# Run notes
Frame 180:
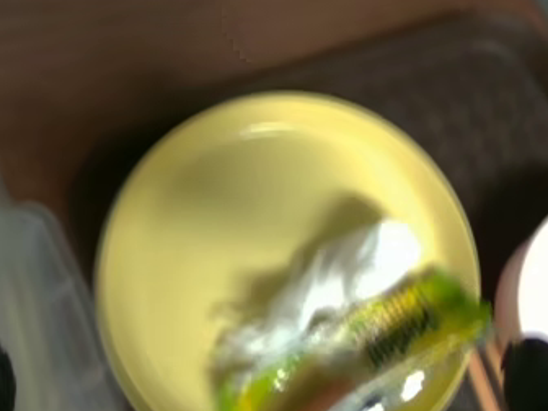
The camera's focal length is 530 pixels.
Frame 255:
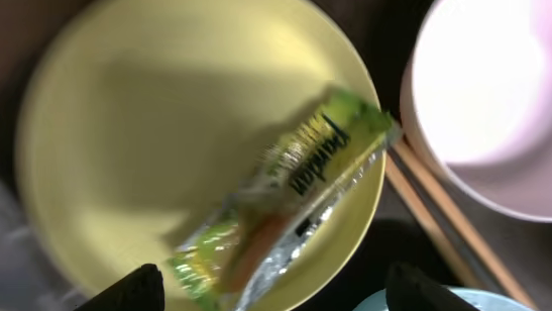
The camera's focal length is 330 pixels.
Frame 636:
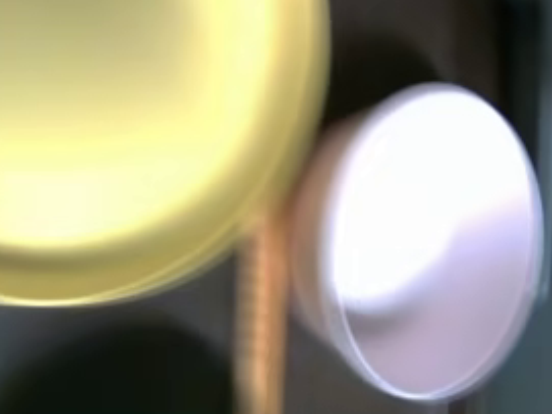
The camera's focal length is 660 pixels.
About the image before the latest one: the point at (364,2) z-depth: 0.19 m
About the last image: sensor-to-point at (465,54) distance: 0.33 m
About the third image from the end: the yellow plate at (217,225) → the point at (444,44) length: 0.18 m
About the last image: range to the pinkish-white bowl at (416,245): 0.31 m
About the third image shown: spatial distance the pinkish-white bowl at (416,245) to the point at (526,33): 0.12 m
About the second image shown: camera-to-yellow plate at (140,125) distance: 0.19 m
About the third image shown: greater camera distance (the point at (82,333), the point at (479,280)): the point at (479,280)
